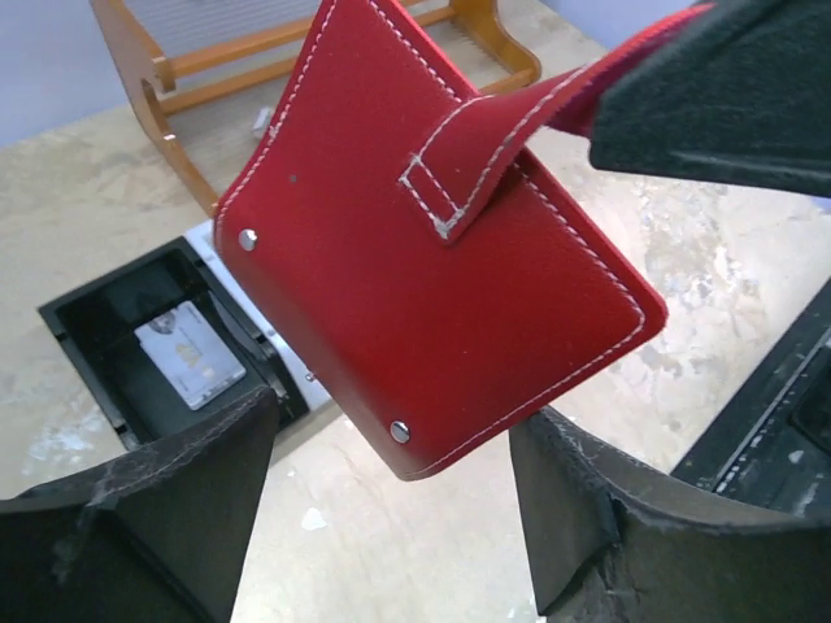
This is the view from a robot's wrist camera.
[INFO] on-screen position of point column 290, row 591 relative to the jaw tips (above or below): below
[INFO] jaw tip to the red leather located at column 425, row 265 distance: 52 millimeters
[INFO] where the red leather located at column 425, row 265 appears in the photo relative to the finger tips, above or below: above
